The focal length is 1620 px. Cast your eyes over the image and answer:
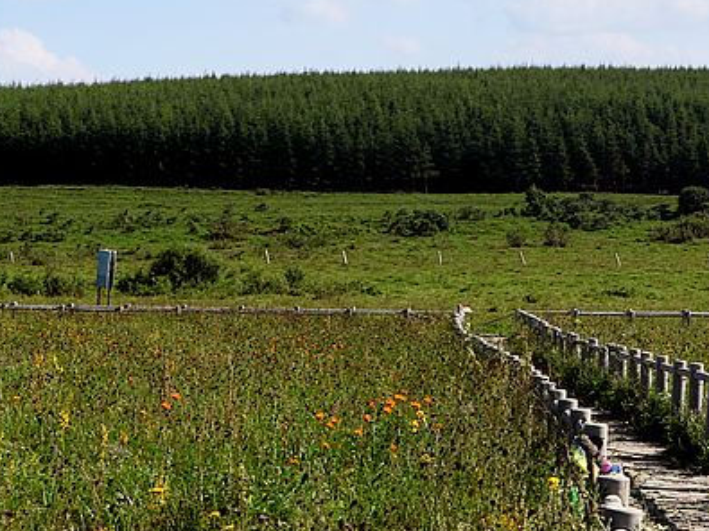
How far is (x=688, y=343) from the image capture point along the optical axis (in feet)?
88.3

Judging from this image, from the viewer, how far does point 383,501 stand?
366 inches

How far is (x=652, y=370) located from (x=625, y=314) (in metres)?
16.9

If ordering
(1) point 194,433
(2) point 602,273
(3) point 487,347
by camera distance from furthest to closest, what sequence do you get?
(2) point 602,273, (3) point 487,347, (1) point 194,433

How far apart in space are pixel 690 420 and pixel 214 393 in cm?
445

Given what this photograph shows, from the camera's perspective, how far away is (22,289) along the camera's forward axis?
160 ft

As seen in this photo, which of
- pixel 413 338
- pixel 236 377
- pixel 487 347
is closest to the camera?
pixel 236 377

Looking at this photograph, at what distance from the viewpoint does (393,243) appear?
244 ft

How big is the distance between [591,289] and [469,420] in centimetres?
3801

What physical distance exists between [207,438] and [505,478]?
305 cm

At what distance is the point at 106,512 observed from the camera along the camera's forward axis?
29.7 ft

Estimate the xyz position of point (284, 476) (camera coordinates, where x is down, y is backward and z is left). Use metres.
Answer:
(1.31, -10.07, 0.44)

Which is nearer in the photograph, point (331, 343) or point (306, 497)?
point (306, 497)

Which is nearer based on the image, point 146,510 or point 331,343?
point 146,510

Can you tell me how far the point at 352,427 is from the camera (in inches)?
505

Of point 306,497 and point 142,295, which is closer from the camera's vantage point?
point 306,497

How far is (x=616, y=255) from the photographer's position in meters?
64.7

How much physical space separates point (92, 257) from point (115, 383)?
52.2 metres

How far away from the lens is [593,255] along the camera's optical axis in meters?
65.1

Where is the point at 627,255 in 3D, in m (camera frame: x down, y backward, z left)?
(-0.39, -65.50, -10.99)

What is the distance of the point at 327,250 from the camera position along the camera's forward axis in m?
70.3

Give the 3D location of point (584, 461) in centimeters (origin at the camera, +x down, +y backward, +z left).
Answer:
(109, -898, -127)

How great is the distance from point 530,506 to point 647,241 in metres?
64.8
